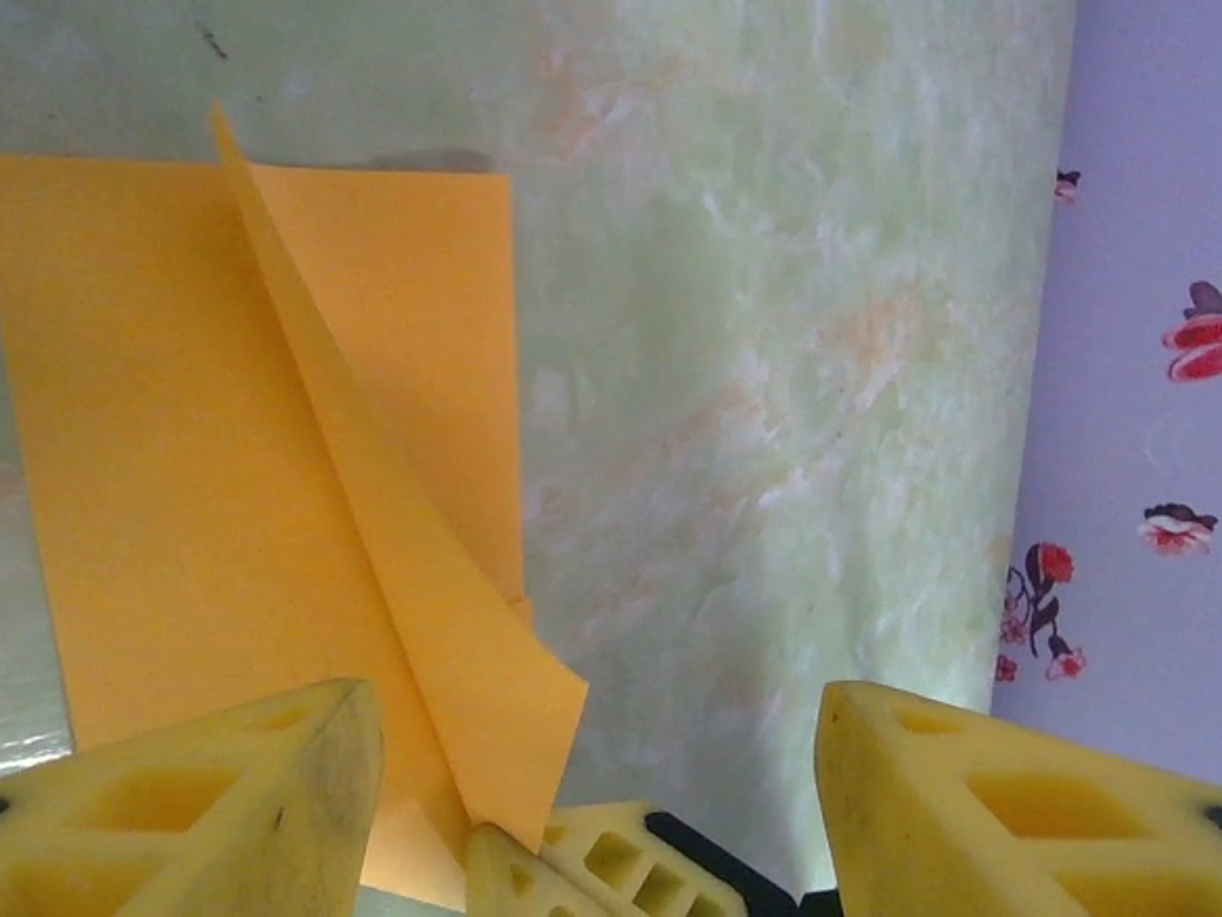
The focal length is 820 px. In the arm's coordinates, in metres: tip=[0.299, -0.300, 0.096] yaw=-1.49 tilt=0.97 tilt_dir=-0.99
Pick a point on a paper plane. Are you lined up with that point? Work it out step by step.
Paper plane: pixel (193, 478)
Spot straight below the gripper: (241, 549)
Error right in the image ~ -0.008 m
Error up in the image ~ 0.014 m
Image right, in the arm's axes = (cos(yaw), sin(yaw)) = (cos(-1.49), sin(-1.49)) = (0.081, -0.997)
Image up, in the arm's axes = (-sin(yaw), cos(yaw)) = (0.997, 0.081)
Move = error right * image right + error up * image up = -0.008 * (0.081, -0.997) + 0.014 * (0.997, 0.081) = (0.013, 0.009) m
Goal = tip + move = (0.299, -0.300) + (0.013, 0.009) = (0.312, -0.291) m
Distance to move = sqrt(0.013**2 + 0.009**2) = 0.016 m
Lined up (within 0.02 m)? 0.016 < 0.02, so yes
